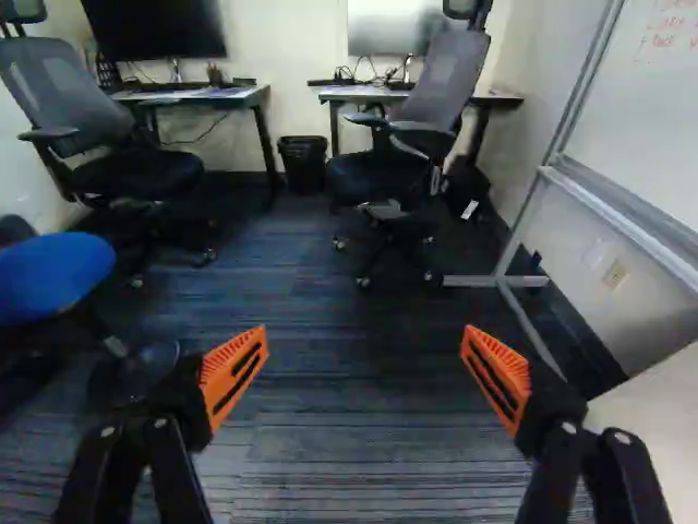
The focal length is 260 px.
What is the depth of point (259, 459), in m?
0.832
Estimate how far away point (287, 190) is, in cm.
232.3
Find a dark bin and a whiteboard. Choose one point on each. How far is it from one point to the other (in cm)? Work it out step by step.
Dark bin: pixel (301, 153), depth ≈ 206.3 cm
Whiteboard: pixel (636, 128), depth ≈ 63.0 cm
Offset in the image plane ≈ 130.1 cm
Depth offset = 206.3 - 63.0 = 143.3 cm
Distance = sqrt(offset in the image plane^2 + depth offset^2) = sqrt(130.1^2 + 143.3^2) = 193.5 cm
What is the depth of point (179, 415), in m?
0.107
